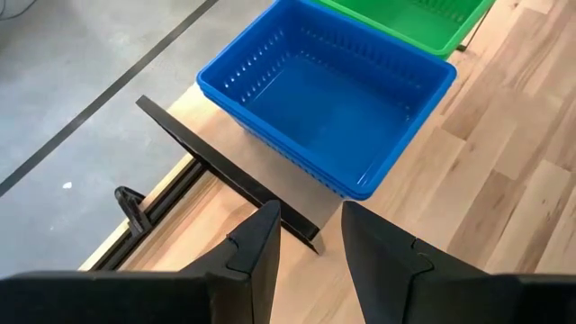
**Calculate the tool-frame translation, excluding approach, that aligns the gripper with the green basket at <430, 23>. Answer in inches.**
5.4 inches right; 3.6 inches up

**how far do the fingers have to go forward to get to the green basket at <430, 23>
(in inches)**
9.5 inches

